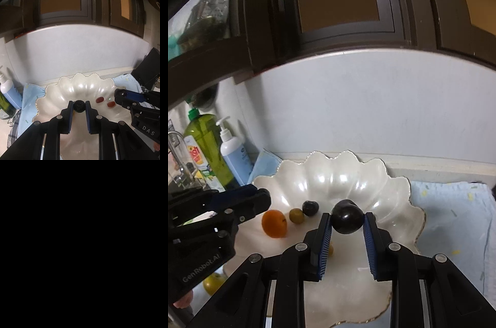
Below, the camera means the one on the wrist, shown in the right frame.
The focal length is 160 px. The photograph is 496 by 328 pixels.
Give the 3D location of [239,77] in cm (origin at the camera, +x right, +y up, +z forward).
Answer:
(-21.6, 20.0, 27.6)

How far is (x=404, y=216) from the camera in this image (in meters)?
0.180

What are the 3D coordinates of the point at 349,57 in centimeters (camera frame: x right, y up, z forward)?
(2.1, 16.0, 19.5)

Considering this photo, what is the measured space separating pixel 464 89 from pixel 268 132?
1.271 ft

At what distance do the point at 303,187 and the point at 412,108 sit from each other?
239 mm

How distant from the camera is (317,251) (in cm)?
7.4

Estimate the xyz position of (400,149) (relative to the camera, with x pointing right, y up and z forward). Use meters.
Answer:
(0.122, 0.027, 0.265)

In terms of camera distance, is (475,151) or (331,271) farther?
(475,151)

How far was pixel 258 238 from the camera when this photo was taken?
22.0 cm

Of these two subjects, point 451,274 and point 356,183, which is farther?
point 356,183

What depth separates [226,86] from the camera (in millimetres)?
279

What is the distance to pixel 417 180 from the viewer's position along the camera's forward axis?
27.0 centimetres

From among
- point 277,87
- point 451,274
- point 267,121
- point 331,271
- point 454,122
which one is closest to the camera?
point 451,274

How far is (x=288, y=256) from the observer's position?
0.222 feet

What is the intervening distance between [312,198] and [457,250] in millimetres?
267

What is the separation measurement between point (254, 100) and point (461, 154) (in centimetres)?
43.1

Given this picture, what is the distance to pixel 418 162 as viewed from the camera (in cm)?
26.1

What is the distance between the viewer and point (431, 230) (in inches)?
7.46

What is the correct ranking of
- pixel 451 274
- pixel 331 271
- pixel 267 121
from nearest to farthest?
pixel 451 274
pixel 331 271
pixel 267 121

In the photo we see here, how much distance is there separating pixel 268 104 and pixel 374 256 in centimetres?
31.3

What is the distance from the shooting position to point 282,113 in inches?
11.39

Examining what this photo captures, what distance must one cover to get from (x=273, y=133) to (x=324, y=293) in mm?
312

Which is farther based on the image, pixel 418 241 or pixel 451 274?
pixel 418 241
